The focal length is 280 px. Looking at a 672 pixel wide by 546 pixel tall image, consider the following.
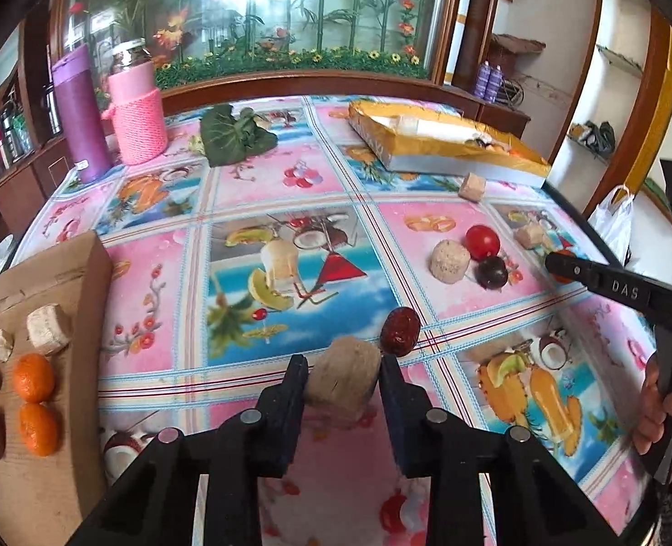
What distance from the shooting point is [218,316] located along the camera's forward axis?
16.2 cm

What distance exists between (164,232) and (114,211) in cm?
10.2

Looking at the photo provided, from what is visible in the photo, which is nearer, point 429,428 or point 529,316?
point 429,428

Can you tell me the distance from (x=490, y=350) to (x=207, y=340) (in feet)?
0.586

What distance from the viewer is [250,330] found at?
15.8 cm

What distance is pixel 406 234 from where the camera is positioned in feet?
0.743

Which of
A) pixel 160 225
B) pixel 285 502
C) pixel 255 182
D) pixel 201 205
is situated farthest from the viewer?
pixel 255 182

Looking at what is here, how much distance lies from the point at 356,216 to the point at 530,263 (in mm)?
173

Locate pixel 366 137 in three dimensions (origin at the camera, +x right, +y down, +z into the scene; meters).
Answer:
(0.039, -0.178, 0.335)

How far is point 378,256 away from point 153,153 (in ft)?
1.147

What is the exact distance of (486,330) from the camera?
0.554 feet

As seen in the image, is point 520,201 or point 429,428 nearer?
point 429,428

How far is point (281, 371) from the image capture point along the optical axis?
0.143m

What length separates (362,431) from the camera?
4.86 inches

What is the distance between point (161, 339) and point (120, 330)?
0.038 meters

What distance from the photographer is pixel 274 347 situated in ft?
0.498

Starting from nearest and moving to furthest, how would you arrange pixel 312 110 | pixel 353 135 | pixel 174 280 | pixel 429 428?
pixel 429 428, pixel 174 280, pixel 353 135, pixel 312 110

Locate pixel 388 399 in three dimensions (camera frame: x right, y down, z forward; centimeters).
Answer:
(1.9, 4.5, 9.1)

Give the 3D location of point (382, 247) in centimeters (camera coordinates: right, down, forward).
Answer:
(3.6, -2.0, 21.4)

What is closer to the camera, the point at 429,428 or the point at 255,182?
the point at 429,428

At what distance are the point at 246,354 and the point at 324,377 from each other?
0.063 m

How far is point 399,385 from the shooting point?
0.093m

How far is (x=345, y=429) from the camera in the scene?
0.405 feet
